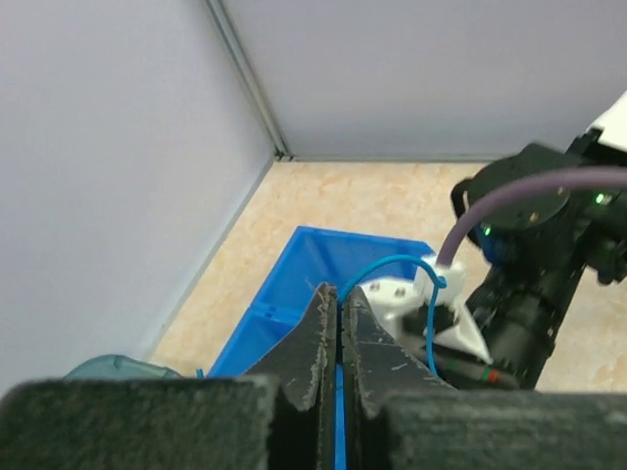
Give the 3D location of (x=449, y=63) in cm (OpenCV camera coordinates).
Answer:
(23.6, -29.6, 81.4)

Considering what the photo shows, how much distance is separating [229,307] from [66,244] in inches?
10.58

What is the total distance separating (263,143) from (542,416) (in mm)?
1091

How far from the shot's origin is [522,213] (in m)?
0.25

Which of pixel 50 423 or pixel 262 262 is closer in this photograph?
pixel 50 423

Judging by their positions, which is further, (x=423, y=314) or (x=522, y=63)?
(x=522, y=63)

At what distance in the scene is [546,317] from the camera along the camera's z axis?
289 millimetres

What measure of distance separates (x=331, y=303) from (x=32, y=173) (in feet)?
2.16

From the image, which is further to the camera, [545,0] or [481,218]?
[545,0]

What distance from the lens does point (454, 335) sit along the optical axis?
0.26 meters

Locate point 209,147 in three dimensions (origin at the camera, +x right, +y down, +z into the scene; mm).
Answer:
(-201, -169, 943)

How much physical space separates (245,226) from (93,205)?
0.30 m

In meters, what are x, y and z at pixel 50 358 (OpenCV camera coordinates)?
(-0.373, 0.176, 0.699)

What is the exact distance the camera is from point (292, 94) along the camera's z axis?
3.309ft

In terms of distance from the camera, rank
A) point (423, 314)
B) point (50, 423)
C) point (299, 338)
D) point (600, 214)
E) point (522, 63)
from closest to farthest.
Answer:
point (50, 423) → point (299, 338) → point (423, 314) → point (600, 214) → point (522, 63)

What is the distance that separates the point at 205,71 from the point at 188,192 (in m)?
0.23

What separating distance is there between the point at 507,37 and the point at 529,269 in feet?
1.97

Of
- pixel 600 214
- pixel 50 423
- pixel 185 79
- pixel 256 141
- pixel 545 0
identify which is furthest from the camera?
pixel 256 141

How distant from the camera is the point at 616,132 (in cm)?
31.6

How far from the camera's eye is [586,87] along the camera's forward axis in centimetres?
75.1

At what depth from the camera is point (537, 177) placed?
251 millimetres

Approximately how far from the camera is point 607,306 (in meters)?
0.60

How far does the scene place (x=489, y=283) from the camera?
30.9 centimetres
